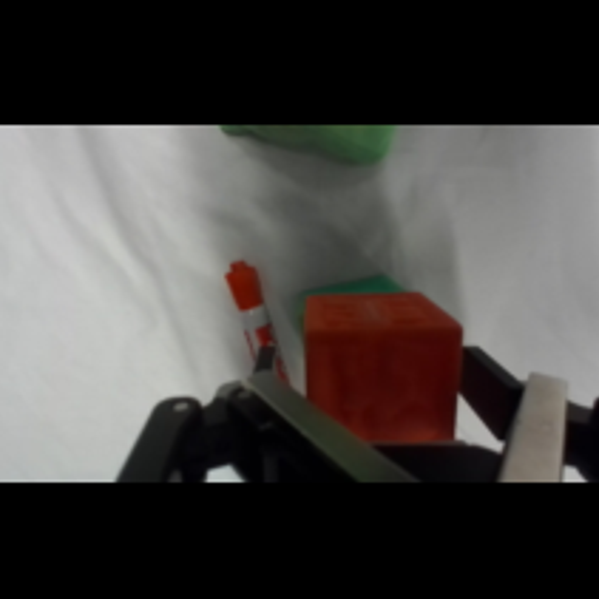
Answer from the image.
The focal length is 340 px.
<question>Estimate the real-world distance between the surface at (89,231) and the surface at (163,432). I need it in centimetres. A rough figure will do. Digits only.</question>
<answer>17</answer>
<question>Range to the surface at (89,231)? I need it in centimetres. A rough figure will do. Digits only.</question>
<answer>21</answer>
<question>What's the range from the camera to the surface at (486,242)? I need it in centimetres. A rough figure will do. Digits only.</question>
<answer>21</answer>
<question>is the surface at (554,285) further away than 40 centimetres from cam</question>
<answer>no</answer>
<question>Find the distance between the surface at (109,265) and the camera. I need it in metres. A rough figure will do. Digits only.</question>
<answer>0.22</answer>
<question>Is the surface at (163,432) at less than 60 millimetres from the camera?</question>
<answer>no</answer>
